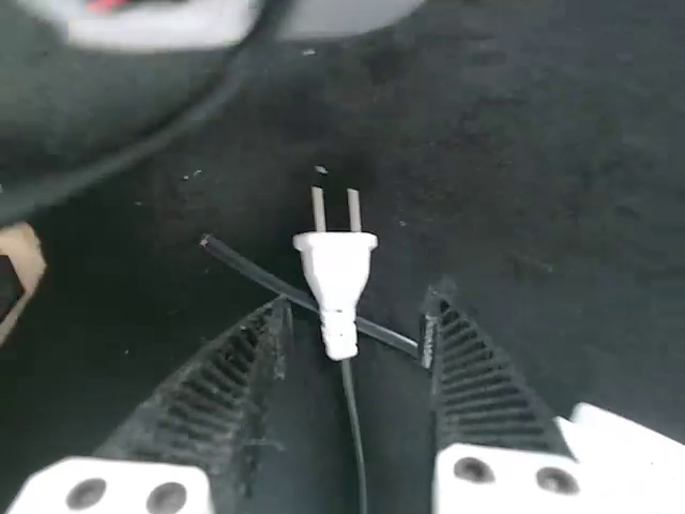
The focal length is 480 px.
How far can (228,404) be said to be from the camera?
9.2 centimetres

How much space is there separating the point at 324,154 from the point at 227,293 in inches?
2.22

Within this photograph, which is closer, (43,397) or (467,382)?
(467,382)

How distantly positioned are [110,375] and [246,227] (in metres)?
0.06

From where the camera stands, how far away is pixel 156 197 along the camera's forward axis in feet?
0.52

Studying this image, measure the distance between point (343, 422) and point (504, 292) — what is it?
70 millimetres

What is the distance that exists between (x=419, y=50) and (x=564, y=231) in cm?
8.1

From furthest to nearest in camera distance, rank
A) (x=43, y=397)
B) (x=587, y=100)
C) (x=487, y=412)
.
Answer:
(x=587, y=100), (x=43, y=397), (x=487, y=412)

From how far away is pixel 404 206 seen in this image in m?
0.17

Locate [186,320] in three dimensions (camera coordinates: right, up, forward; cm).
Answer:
(-4.8, -2.3, 15.7)

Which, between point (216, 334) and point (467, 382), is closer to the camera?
point (467, 382)

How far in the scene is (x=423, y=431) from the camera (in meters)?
0.16

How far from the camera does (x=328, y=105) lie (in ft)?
0.54

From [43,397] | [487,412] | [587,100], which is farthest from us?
[587,100]

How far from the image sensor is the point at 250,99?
0.16m

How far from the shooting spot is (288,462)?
0.16 meters

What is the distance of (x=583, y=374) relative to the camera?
0.17m

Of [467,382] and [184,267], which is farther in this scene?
[184,267]

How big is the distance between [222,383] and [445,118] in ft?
0.39

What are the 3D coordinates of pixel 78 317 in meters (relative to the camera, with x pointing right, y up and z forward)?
(-0.081, -0.021, 0.154)

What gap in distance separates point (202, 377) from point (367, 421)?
8.0 cm

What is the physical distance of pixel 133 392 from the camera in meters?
0.15

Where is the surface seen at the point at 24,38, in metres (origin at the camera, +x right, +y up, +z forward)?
(-0.099, 0.068, 0.155)
